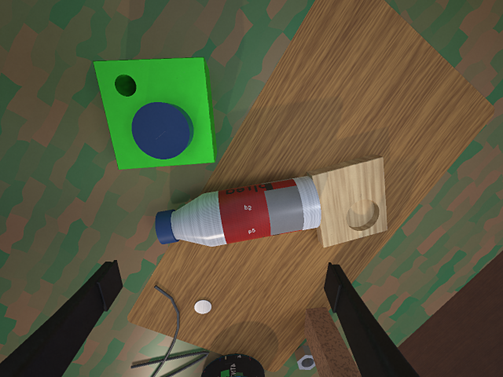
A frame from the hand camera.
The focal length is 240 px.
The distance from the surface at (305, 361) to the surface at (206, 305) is 0.163 m.
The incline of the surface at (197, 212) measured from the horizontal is 49°.
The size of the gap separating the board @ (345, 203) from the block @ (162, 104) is 0.092 m.
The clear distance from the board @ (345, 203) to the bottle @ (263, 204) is 0.005 m.
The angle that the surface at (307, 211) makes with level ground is 6°.
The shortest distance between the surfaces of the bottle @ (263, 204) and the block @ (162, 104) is 0.032 m.
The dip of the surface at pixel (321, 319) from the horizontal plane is 90°.
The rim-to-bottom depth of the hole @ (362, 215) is 0.009 m.
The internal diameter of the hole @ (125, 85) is 0.013 m.
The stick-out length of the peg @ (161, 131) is 0.020 m.
